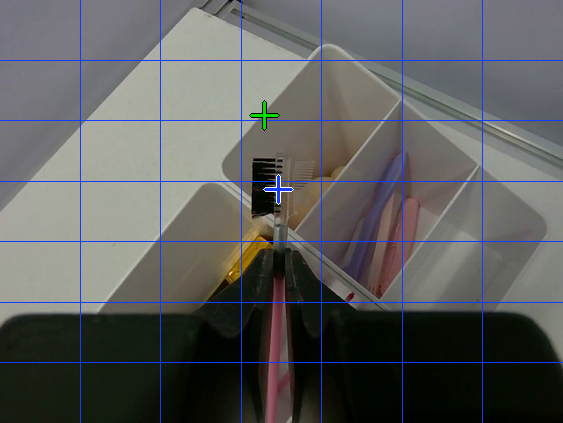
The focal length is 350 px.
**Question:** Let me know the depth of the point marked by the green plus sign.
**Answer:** 180mm.

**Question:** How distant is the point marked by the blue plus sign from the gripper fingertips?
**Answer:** 34mm.

